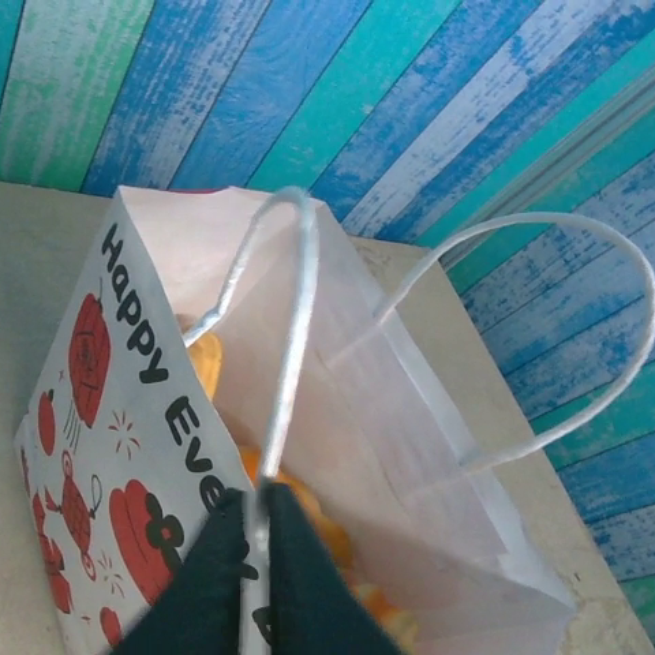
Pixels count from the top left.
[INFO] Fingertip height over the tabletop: 32 centimetres
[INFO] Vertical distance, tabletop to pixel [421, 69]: 24 centimetres
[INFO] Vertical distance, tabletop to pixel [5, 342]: 0 centimetres
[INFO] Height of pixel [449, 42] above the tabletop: 28 centimetres
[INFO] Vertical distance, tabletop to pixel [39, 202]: 0 centimetres
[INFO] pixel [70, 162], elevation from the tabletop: 2 centimetres
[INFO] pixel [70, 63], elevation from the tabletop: 13 centimetres
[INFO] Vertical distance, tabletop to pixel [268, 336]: 18 centimetres
